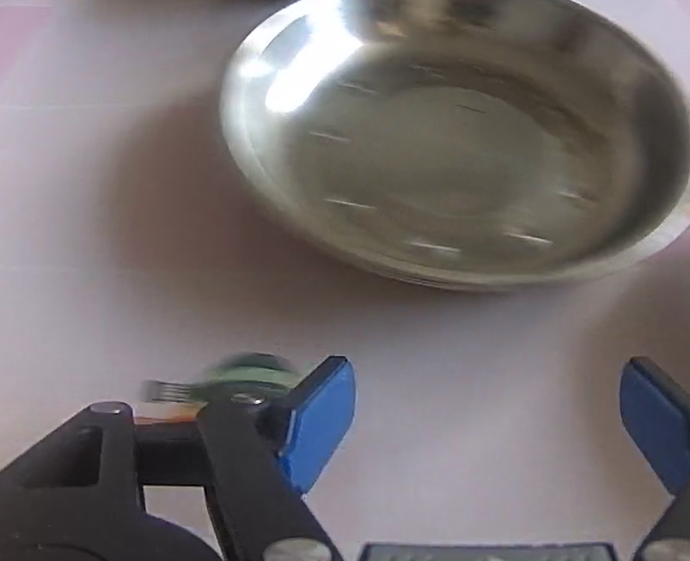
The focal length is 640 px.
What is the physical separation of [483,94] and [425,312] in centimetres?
12.2

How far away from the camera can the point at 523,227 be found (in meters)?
0.240

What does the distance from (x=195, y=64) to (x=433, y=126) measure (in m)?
0.129

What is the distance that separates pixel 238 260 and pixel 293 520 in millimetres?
171

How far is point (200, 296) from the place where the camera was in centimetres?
22.7

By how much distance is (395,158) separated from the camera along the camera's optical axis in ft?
0.861

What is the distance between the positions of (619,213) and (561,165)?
0.131ft

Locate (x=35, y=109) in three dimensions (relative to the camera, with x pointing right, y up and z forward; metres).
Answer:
(-0.160, 0.079, 0.289)

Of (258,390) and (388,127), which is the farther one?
(388,127)

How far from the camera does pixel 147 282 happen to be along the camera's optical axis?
0.231 meters

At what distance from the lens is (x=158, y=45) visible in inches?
12.65

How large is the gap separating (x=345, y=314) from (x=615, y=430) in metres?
0.098

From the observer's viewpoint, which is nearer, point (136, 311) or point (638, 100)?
point (136, 311)

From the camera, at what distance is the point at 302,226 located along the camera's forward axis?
20.1cm

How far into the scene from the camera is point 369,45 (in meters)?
0.291

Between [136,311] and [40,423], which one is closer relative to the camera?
[40,423]

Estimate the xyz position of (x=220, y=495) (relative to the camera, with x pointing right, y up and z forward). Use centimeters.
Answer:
(-1.7, -2.7, 7.8)

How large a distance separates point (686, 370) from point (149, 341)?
0.187 metres

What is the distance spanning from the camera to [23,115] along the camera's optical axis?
28.6 centimetres

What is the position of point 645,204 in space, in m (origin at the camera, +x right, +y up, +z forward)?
(0.112, 0.028, 0.220)

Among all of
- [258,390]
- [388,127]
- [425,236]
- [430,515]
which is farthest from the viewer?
[388,127]

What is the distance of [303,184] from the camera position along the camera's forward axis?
0.812 ft

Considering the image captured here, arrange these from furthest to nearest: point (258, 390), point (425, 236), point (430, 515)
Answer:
1. point (425, 236)
2. point (258, 390)
3. point (430, 515)
